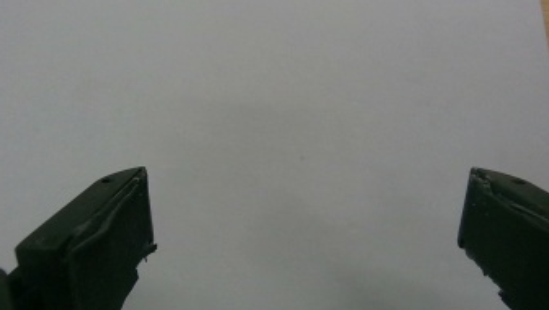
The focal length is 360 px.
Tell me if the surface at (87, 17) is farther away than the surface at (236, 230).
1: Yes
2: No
1
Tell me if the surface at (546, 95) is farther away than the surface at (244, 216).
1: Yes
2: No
1
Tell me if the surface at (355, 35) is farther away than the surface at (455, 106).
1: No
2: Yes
2
